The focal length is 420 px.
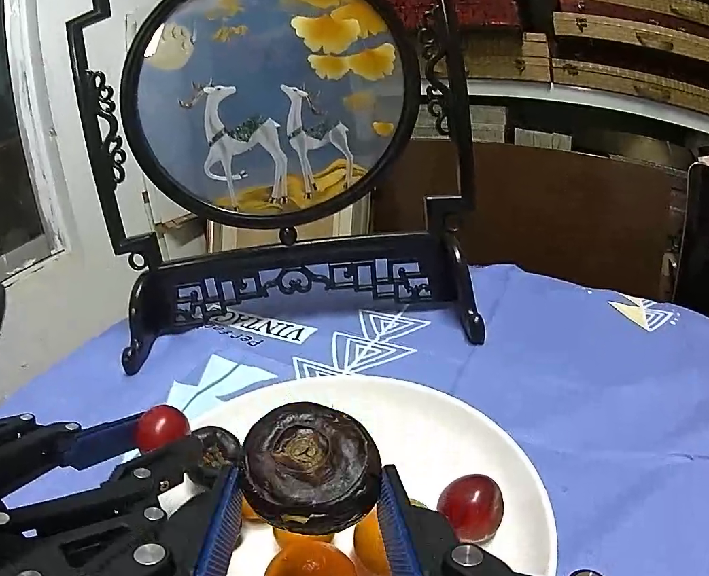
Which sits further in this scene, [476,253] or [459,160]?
[476,253]

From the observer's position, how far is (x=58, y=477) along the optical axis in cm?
25.7

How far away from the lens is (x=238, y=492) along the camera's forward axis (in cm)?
10.1

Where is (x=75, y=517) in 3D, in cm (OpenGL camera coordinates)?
(-9.2, -7.2, -9.9)

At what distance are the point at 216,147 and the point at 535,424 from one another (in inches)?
15.44

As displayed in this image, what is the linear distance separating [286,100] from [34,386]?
0.431 m

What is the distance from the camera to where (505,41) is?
88.9 centimetres

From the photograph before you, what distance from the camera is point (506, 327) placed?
436 mm

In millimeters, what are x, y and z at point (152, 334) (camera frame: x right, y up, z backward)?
(-237, -49, -452)

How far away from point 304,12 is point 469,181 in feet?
0.793

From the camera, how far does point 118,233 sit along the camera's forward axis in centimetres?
42.5

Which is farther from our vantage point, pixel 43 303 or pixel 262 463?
pixel 43 303

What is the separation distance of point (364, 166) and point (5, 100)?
1291 mm

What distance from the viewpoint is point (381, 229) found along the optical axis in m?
1.249

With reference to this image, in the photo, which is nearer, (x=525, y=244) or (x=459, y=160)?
(x=459, y=160)

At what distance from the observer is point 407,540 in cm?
7.8

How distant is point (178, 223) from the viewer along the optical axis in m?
1.425
